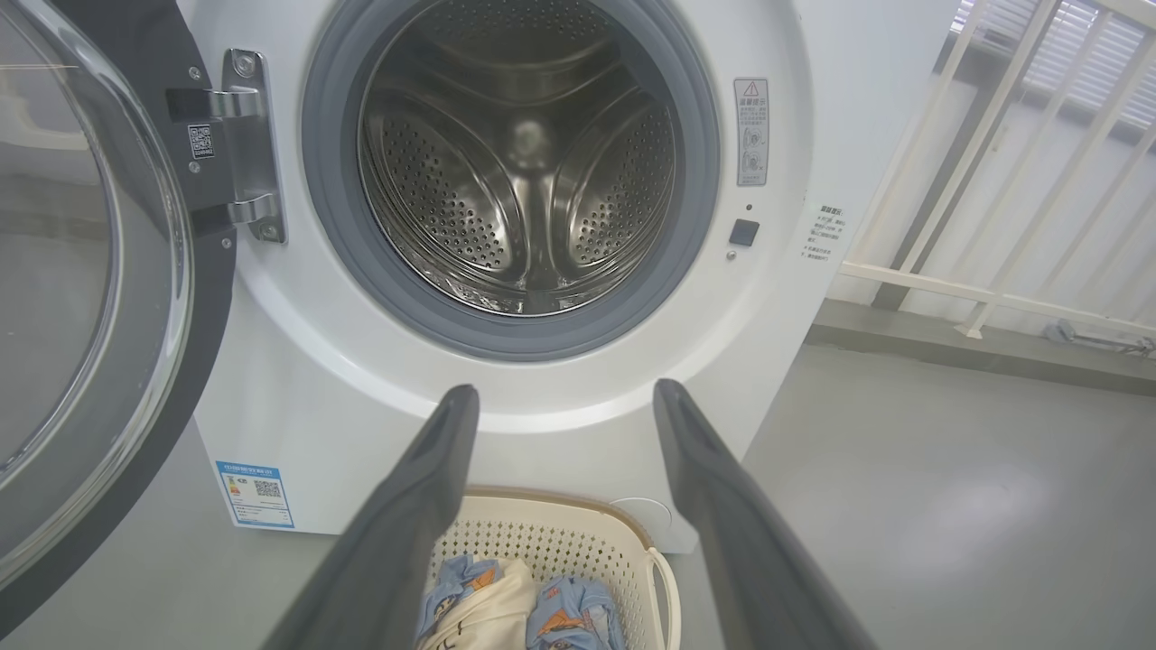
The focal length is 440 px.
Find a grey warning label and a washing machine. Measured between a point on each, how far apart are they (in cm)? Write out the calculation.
Grey warning label: at (752, 97), depth: about 34.7 cm
Washing machine: at (363, 204), depth: about 39.1 cm
Gap in the image plane: about 33.9 cm
Depth gap = 39.1 - 34.7 = 4.4 cm
Straight-line distance = sqrt(gap in the image plane^2 + depth gap^2) = sqrt(33.9^2 + 4.4^2) = 34.2 cm
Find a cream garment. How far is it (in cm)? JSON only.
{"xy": [483, 624], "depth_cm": 43.7}
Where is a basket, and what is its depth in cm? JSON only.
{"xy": [567, 535], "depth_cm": 54.0}
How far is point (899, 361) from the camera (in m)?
1.412
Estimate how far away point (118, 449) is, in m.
0.205
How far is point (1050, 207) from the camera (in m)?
1.287
